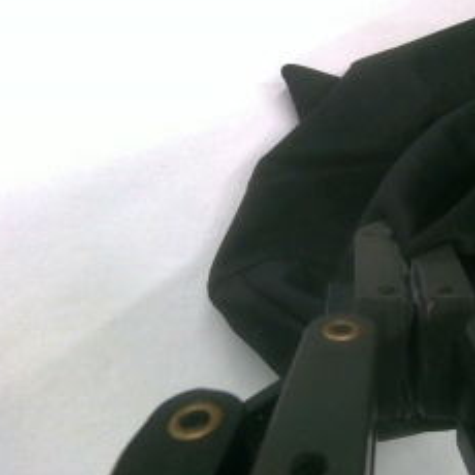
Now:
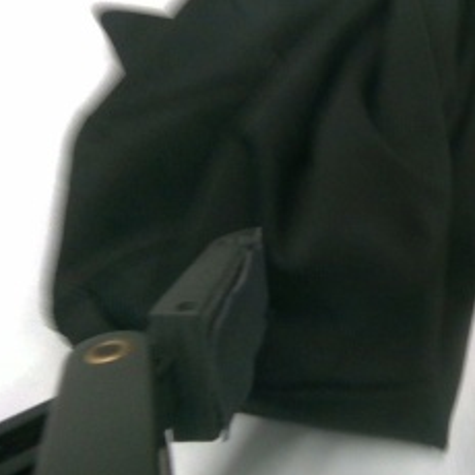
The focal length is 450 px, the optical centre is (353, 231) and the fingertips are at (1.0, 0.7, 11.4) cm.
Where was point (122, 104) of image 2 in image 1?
[293, 150]
